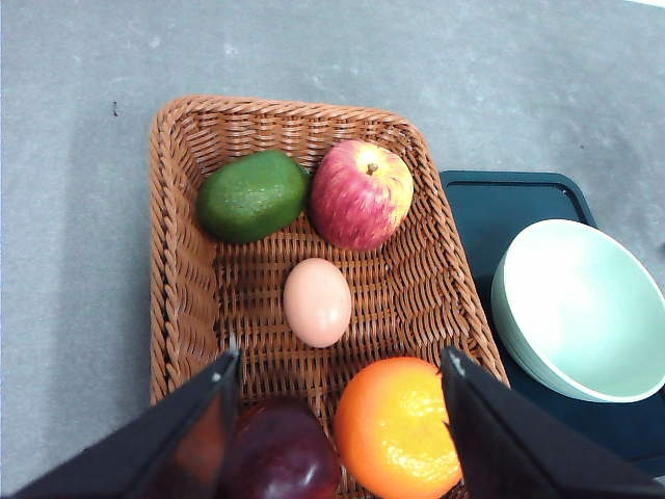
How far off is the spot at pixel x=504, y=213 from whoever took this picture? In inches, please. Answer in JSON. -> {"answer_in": 17.3}
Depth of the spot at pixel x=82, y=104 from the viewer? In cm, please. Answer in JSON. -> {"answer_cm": 37.2}
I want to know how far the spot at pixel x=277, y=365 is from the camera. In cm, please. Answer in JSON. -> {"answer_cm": 30.5}
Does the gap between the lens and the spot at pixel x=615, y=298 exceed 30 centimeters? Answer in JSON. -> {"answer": true}
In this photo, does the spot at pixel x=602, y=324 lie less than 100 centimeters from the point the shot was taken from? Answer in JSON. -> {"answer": true}
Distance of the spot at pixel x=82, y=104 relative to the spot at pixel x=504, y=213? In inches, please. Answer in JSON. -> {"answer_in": 14.5}
